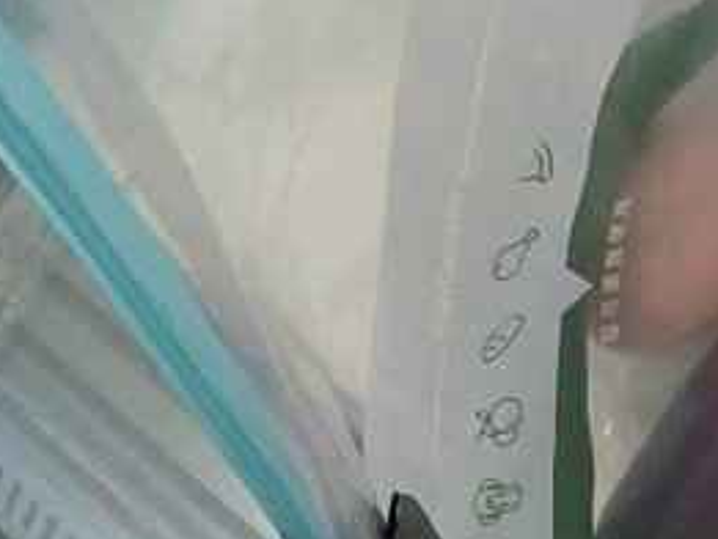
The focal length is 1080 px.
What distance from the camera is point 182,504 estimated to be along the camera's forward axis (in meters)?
0.388

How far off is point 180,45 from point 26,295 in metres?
0.127

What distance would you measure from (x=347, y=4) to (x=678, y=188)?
118 millimetres

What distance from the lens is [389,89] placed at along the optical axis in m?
0.331

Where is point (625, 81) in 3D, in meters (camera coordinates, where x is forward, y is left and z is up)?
(0.289, -0.072, 0.051)

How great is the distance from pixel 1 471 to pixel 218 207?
0.167 metres

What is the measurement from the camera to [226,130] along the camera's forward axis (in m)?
0.362

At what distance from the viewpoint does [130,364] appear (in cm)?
39.8

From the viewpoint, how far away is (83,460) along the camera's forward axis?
416 millimetres

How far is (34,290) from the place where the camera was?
42.1cm

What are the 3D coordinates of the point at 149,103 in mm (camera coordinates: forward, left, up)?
(375, 73, 57)

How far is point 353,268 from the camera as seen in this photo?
34.7cm

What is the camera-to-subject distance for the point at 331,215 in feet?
1.142

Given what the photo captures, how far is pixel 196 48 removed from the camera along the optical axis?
0.362m

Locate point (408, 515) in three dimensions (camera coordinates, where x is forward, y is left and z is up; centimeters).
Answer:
(13.1, -0.6, -3.1)
